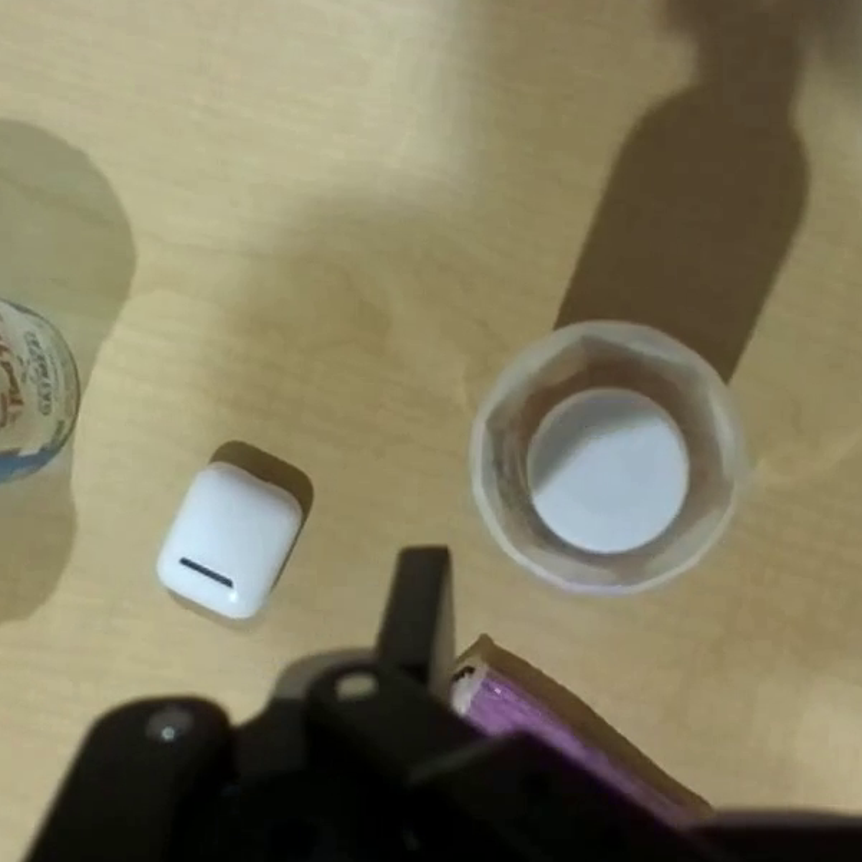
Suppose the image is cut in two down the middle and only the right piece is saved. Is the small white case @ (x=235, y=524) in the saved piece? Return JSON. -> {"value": "no"}
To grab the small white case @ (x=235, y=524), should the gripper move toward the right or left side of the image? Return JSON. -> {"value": "left"}
